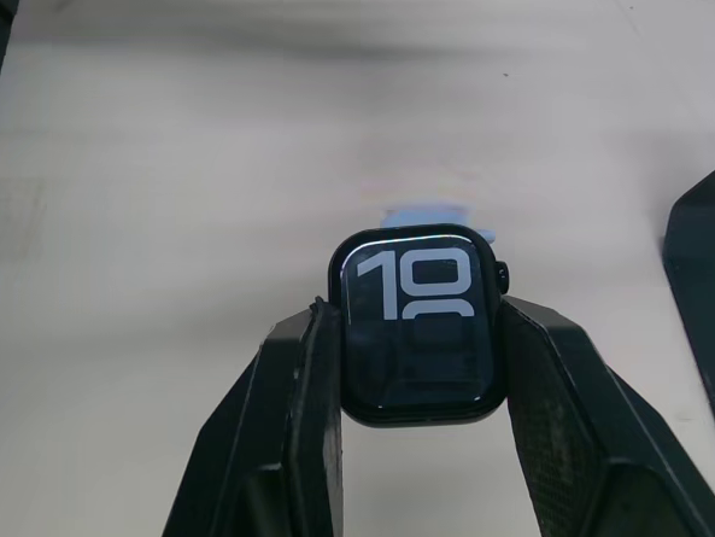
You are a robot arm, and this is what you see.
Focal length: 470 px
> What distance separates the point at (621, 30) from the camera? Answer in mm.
344 mm
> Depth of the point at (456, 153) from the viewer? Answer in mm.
256 mm
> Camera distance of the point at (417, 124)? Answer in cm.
26.2 cm
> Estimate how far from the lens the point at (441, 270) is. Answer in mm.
98 mm
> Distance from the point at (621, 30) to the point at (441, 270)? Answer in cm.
35.0 cm
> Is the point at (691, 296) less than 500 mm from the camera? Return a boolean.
true
